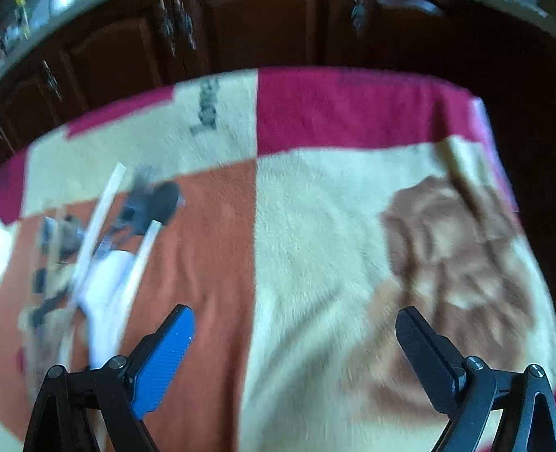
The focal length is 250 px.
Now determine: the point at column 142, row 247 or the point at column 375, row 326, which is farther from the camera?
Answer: the point at column 142, row 247
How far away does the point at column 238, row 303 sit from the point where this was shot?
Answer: 14.8 cm
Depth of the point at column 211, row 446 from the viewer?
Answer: 9.7 cm
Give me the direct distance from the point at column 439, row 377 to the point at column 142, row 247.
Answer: 19.7 cm
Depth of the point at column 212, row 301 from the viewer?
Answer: 15.0 cm
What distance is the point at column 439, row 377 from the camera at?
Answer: 6.2 cm
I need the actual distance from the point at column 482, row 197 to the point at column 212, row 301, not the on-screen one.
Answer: 24.4 cm
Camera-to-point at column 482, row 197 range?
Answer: 17.9 cm
